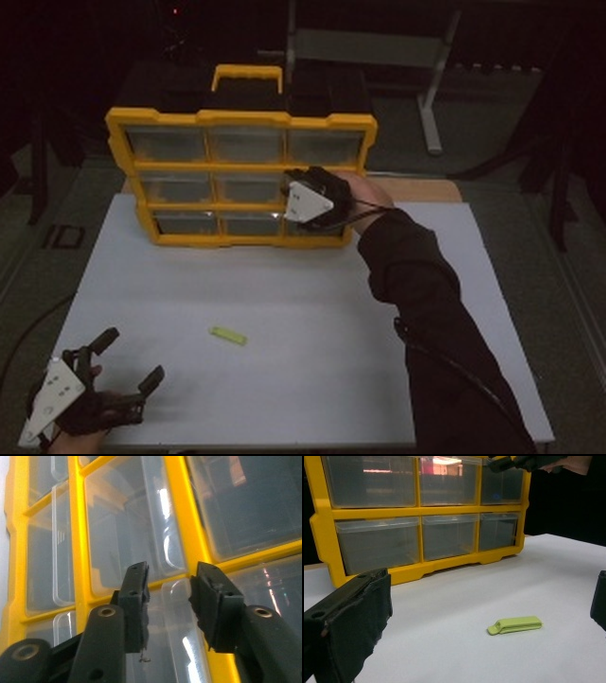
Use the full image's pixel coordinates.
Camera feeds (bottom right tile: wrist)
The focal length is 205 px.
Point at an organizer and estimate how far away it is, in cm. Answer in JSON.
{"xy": [423, 512], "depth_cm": 32.8}
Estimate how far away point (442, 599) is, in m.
0.296
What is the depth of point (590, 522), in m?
0.958
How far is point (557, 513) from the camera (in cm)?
105.6
